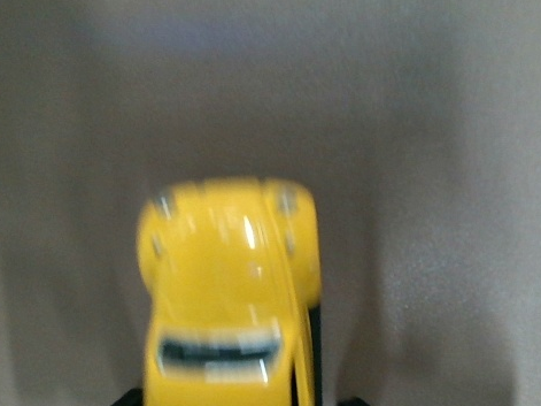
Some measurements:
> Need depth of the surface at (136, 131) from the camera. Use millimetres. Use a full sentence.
The surface at (136, 131) has a depth from the camera of 133 millimeters.
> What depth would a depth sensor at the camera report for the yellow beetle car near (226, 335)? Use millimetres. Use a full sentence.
The camera sees the yellow beetle car near (226, 335) at a depth of 103 millimeters.
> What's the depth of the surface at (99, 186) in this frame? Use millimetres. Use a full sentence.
The z-distance from the camera to the surface at (99, 186) is 136 millimeters.
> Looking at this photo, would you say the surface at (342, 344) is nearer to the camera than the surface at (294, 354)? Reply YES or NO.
NO.
